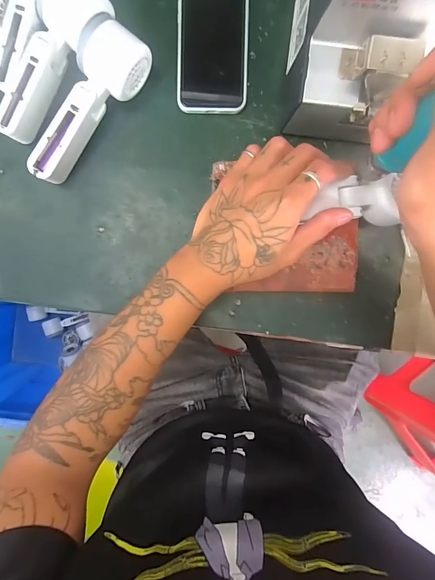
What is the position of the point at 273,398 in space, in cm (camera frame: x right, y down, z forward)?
(7.8, 15.3, 50.2)

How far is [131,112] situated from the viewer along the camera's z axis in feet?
1.172

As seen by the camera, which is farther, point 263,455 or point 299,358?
point 299,358

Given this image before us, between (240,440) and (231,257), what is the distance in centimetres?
20.8

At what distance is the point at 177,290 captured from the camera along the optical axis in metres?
0.301

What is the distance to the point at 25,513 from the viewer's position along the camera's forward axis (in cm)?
25.9

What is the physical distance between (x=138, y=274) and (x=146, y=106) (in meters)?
0.182

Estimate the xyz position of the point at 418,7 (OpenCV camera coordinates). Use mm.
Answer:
(159, -224, 273)

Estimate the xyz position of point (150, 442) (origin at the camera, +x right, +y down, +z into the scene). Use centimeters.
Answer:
(-9.3, 20.8, 47.6)

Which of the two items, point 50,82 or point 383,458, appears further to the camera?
point 383,458

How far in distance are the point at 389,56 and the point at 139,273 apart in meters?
0.298

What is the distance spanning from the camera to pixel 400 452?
120.1cm

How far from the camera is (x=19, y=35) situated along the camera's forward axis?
1.024 ft

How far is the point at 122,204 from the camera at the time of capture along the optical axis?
0.369 metres

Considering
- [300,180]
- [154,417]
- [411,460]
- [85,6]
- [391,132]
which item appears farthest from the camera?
[411,460]

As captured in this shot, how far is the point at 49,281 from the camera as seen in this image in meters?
0.379

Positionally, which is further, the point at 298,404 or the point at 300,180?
the point at 298,404

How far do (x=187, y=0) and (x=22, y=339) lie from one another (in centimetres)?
103.5

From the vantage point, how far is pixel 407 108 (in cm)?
22.1

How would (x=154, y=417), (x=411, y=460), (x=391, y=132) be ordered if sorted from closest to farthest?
1. (x=391, y=132)
2. (x=154, y=417)
3. (x=411, y=460)

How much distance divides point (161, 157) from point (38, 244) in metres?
0.169

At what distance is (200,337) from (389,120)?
1.418 feet

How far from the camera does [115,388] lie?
30.1 centimetres
